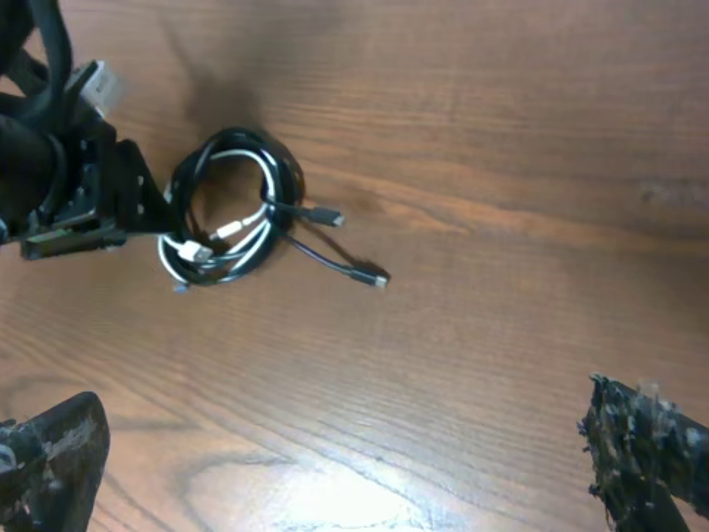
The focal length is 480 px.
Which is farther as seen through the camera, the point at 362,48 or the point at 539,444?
the point at 362,48

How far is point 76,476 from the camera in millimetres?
83

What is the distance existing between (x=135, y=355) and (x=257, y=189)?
171 mm

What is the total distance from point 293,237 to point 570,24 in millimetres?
254

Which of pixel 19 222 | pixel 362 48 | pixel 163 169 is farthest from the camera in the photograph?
pixel 163 169

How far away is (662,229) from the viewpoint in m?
0.296

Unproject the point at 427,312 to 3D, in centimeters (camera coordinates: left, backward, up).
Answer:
(-4.9, -32.7, -3.1)

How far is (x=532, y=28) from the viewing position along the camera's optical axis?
0.355 metres

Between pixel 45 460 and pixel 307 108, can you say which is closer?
pixel 45 460

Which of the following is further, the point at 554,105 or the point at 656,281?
the point at 554,105

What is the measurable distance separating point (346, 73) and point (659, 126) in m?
0.230

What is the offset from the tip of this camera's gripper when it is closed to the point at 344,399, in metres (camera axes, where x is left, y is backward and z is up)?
(0.003, -0.234, -0.057)

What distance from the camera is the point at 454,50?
14.58 inches

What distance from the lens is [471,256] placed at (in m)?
0.327

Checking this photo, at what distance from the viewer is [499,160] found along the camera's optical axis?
1.108ft

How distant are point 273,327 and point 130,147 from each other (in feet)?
0.524

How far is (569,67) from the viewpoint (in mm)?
339

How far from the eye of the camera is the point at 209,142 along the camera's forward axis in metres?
0.397

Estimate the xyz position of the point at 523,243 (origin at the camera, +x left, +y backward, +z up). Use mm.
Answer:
(-111, -319, 15)

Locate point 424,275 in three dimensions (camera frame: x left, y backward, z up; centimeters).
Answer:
(-4.8, -33.4, -0.7)

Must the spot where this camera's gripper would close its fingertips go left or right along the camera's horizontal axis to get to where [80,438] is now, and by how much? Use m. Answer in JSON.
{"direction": "left", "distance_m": 0.045}

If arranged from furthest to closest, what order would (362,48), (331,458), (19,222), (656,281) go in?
(362,48) → (331,458) → (656,281) → (19,222)

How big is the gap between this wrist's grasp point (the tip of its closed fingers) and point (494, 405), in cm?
23.1

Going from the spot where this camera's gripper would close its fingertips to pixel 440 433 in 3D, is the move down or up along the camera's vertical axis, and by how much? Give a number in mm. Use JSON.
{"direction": "down", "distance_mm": 72}

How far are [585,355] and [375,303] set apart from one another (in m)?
0.135

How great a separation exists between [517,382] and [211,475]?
22.5 centimetres

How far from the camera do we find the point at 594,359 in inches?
11.41
